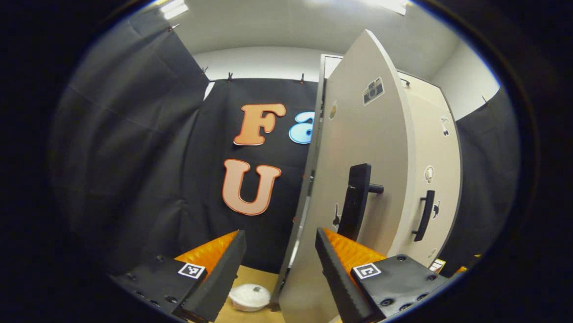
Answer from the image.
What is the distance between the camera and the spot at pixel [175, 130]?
64.6 cm.
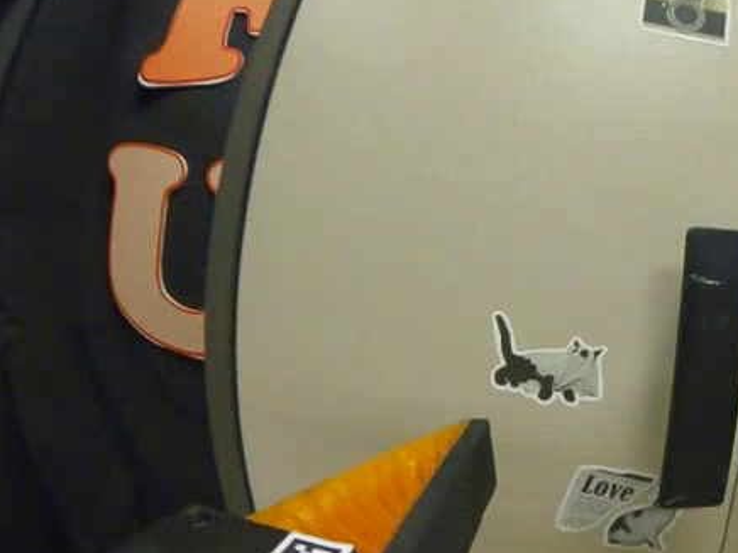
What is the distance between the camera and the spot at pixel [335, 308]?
25.9 cm.
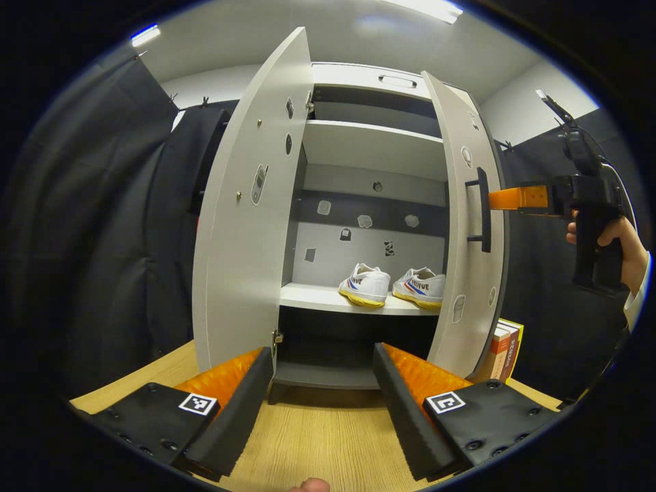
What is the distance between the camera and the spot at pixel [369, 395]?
49.7 cm.
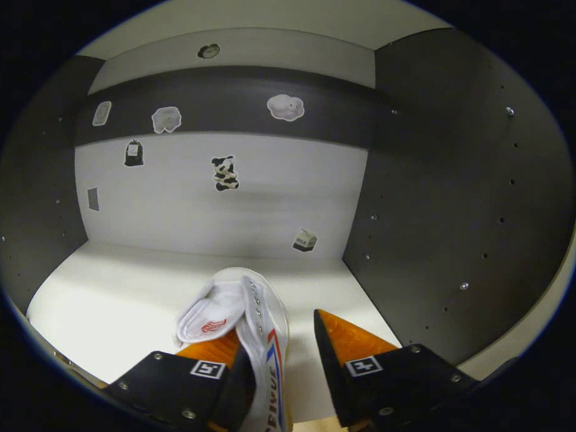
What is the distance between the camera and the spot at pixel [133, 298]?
17.6 cm.
